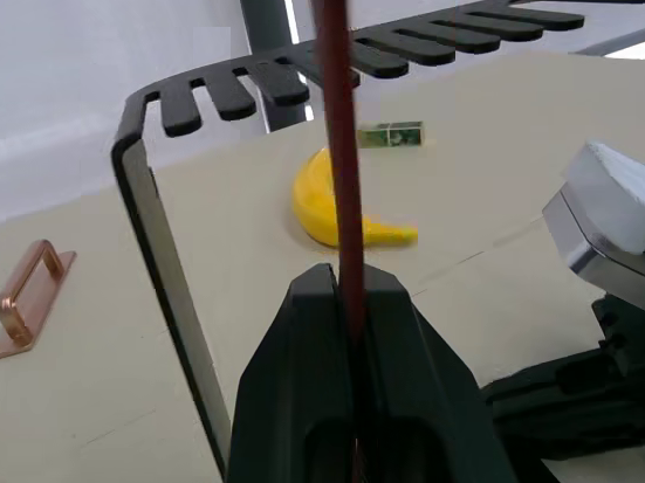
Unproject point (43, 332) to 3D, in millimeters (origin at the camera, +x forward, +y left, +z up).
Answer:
(316, 202, -66)

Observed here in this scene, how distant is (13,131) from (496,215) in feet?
2.100

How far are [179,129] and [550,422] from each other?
0.169 metres

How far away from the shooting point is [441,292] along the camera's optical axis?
0.287 m

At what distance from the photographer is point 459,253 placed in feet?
1.052

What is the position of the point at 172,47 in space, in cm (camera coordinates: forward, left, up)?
(66.5, 22.8, 29.2)

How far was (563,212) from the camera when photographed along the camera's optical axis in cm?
14.6

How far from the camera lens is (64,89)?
0.621 meters

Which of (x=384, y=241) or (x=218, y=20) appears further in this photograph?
(x=218, y=20)

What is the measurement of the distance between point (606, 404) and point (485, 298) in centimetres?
11.7

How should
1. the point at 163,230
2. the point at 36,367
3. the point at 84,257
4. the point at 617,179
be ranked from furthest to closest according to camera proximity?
1. the point at 84,257
2. the point at 36,367
3. the point at 617,179
4. the point at 163,230

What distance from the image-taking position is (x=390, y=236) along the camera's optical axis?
13.00 inches

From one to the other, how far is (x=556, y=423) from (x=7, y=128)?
72.2 centimetres

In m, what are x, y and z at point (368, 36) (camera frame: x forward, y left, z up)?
(0.102, -0.010, 0.046)

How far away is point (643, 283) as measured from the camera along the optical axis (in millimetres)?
126

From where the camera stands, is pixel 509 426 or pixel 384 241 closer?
pixel 509 426

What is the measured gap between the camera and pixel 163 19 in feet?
2.112

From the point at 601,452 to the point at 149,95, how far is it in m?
0.204

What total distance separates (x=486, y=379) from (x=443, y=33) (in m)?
0.179

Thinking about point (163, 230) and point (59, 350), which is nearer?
point (163, 230)

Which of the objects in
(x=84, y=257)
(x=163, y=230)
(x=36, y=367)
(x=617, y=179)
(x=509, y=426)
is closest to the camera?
(x=163, y=230)

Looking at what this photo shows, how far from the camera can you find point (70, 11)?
0.586m

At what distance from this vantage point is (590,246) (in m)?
0.127
